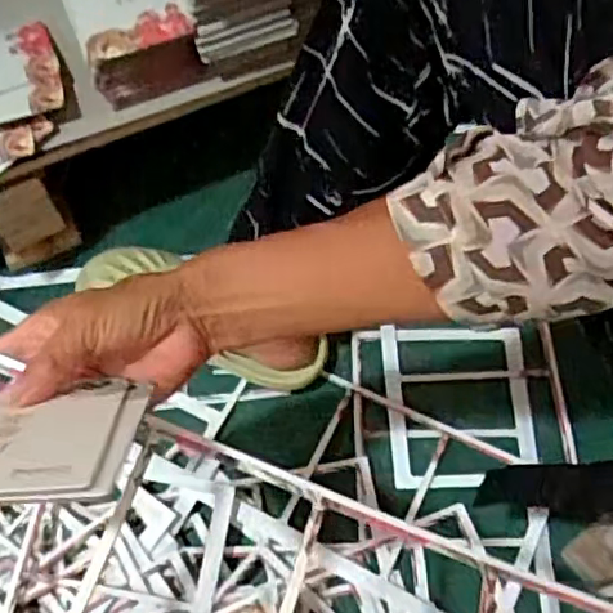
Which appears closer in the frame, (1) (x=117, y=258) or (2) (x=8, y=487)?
(2) (x=8, y=487)

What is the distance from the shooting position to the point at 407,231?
1.238ft

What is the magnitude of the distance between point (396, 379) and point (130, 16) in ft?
1.331

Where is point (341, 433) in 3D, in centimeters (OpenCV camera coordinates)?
(3.0, 11.6, 70.2)

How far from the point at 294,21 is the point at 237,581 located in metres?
0.481

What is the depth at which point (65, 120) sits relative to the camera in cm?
65.8

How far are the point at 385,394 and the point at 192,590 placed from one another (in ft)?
0.796

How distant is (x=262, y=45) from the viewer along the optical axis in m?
0.668

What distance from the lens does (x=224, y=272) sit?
406 millimetres

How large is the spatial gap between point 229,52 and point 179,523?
0.415 m

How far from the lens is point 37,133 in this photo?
650 millimetres

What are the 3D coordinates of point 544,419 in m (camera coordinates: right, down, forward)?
(0.213, 0.101, 0.702)

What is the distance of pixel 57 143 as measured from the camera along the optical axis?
0.653 m

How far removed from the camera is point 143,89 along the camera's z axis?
0.657 m

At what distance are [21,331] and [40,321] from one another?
1.3cm

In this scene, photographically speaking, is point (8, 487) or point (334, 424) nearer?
point (8, 487)

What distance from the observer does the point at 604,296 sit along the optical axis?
38.3 cm

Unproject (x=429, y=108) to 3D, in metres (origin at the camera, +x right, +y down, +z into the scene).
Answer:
(0.073, -0.121, 0.459)

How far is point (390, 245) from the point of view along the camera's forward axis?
387 millimetres

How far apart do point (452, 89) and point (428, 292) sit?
138 mm
